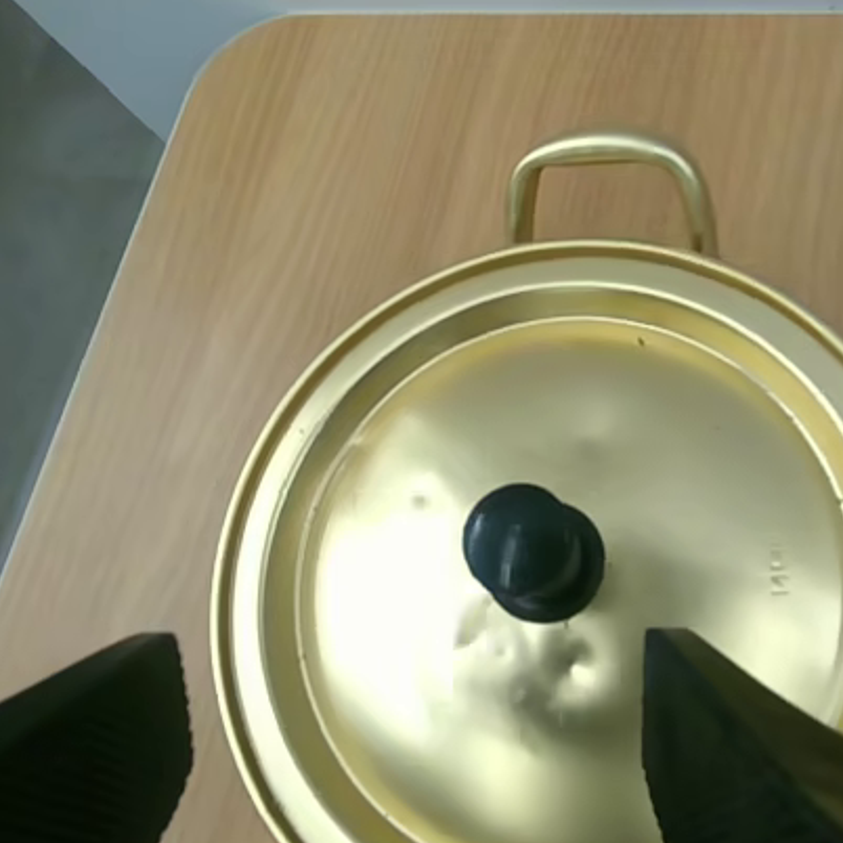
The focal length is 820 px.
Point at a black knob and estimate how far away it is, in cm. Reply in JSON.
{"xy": [533, 550], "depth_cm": 16.1}
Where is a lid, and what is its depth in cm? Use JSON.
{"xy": [655, 502], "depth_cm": 18.6}
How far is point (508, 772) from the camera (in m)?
0.175
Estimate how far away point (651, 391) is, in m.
0.196
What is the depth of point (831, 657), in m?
0.170
